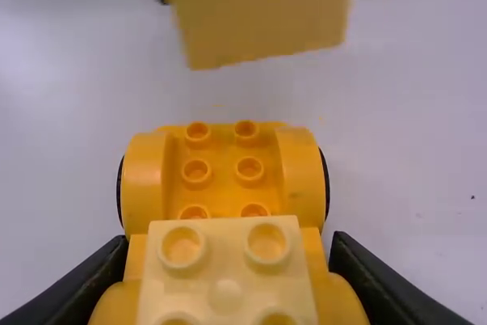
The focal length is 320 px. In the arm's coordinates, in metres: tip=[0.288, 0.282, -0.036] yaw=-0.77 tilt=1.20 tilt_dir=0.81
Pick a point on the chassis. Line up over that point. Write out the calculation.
Chassis: pixel (144, 182)
Spot straight below the gripper: (231, 252)
Offset right in the picture ~ -0.022 m
Offset up in the picture ~ 0.008 m
Picture right, in the arm's axes = (cos(yaw), sin(yaw)) = (cos(-0.77), sin(-0.77)) = (0.718, -0.696)
Picture up, in the arm's axes = (-sin(yaw), cos(yaw)) = (0.696, 0.718)
Move = offset right * picture right + offset up * picture up = -0.022 * (0.718, -0.696) + 0.008 * (0.696, 0.718) = (-0.010, 0.021) m
Goal = tip + move = (0.288, 0.282) + (-0.010, 0.021) = (0.278, 0.303) m
Distance to move = sqrt((-0.010)**2 + 0.021**2) = 0.023 m
Lined up to begin with (within 0.02 m)? 0.023 >= 0.02, so no
